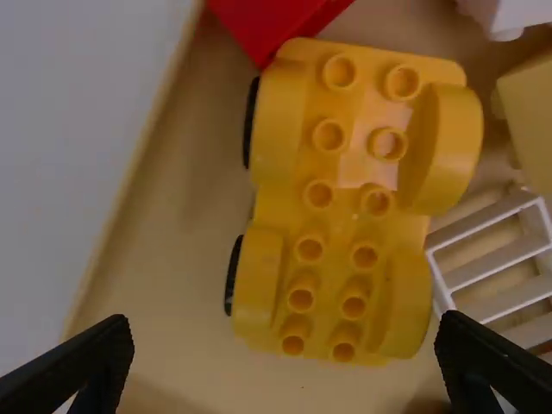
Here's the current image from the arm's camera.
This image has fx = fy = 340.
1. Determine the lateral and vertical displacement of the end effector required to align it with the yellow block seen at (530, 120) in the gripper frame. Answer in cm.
right by 6.5, up by 5.5
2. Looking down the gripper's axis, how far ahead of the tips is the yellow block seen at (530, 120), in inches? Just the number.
0.8
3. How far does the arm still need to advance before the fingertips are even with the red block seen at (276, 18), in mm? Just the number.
19
